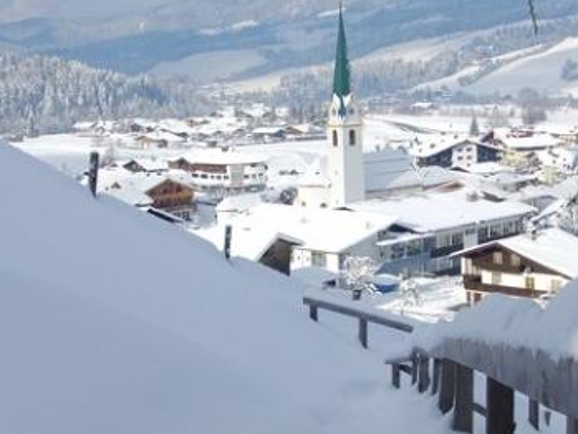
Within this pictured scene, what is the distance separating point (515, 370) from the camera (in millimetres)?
3286

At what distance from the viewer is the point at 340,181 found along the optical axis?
242 feet

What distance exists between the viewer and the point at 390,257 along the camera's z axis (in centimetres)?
5654

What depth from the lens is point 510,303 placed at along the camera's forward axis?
12.4ft

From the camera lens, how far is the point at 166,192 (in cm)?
7125

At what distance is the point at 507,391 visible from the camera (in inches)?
149

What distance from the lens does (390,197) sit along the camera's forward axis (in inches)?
3062
